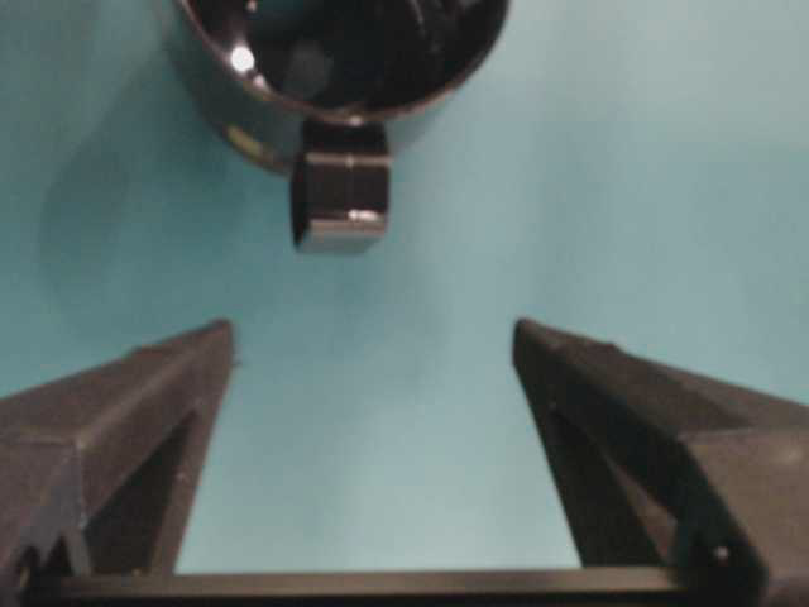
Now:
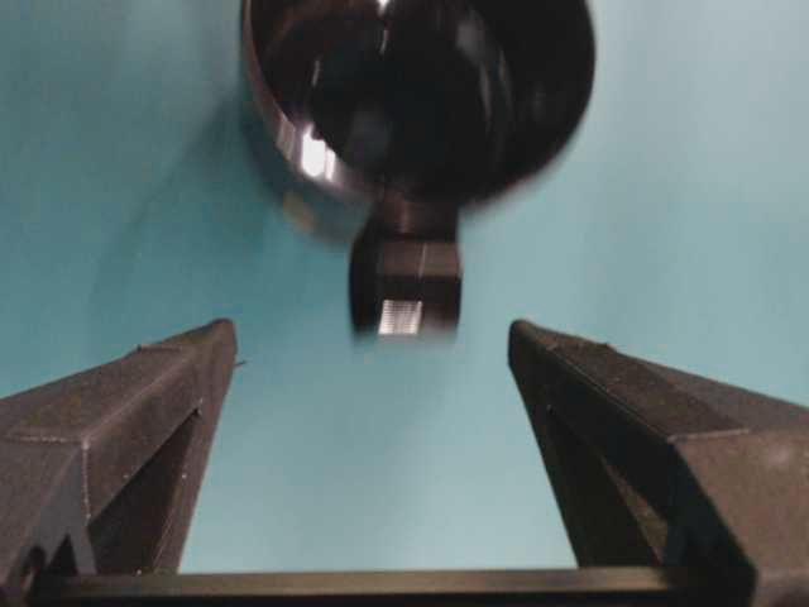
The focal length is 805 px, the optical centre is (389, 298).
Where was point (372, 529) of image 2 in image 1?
[325, 426]
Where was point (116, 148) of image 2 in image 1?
[68, 68]
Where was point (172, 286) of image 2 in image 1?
[126, 199]
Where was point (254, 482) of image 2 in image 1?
hidden
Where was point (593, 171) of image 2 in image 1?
[530, 87]
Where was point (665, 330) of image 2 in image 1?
[602, 237]
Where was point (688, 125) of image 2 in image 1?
[620, 44]
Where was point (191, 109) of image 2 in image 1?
[140, 30]
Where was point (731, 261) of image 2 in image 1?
[664, 171]
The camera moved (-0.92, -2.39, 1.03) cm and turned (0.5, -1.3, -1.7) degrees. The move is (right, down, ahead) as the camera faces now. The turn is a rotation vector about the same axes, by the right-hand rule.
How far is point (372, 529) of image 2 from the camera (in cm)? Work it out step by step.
Same point in image 1: (325, 426)
Lens distortion: small
With the camera's turn undone = (325, 426) rotated by (-0.5, 1.3, 1.7) degrees = (339, 431)
Parallax in y = 431 - 529 = -98 px
Pixels from centre = 431 - 298 = 133 px
Depth = (focal length · move down - pixels from centre · move ahead) / parallax = (805 · (-2.39) - 133 · 1.03) / (-98) = (-1923.95 - 136.99) / (-98) = -2060.94 / (-98) = 21.0 cm
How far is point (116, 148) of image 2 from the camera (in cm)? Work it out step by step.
Same point in image 1: (68, 68)
Lens distortion: small
With the camera's turn undone = (68, 68) rotated by (-0.5, 1.3, 1.7) degrees = (97, 68)
Parallax in y = 68 - 148 = -80 px
Pixels from centre = 68 - 298 = -230 px
Depth = (focal length · move down - pixels from centre · move ahead) / parallax = (805 · (-2.39) - (-230) · 1.03) / (-80) = (-1923.95 - (-236.9)) / (-80) = -1687.05 / (-80) = 21.1 cm
